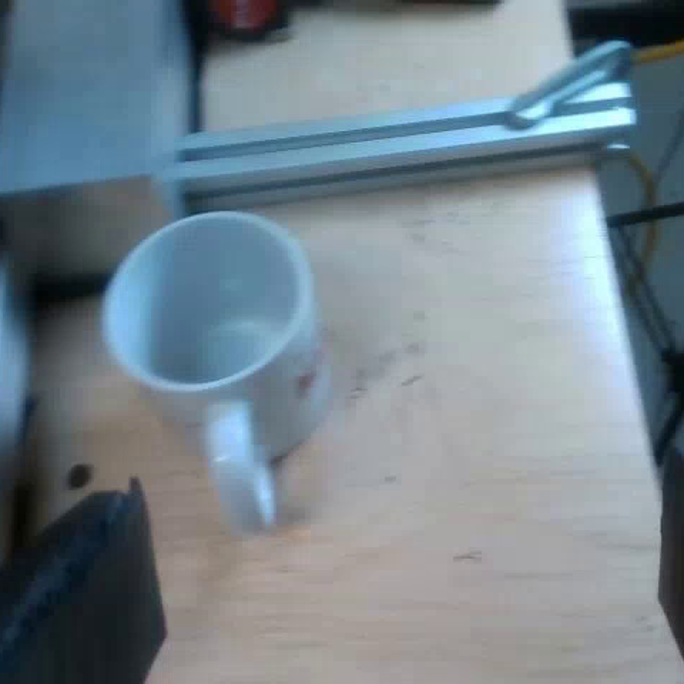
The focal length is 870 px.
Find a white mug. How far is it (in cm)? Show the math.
Pixel: (215, 307)
Endpoints: (156, 232), (305, 437)
Apparent span = √((305 − 156)² + (437 − 232)²) = 253 px
Physical span ≈ 11.9 cm
Distance from the camera = focal length × physical span ÷ apparent span = 870 × 11.9 ÷ 253 = 40.9 cm
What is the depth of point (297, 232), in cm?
47.9
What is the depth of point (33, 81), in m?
0.428
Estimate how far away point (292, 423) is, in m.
0.401
